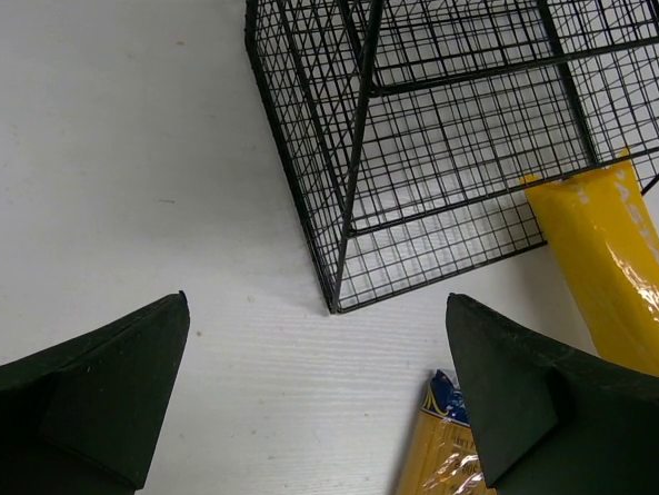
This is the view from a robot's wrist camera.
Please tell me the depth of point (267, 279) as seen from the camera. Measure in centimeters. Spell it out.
twenty-nine centimetres
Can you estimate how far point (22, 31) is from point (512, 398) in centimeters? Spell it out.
thirty-four centimetres
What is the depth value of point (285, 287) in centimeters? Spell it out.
twenty-nine centimetres
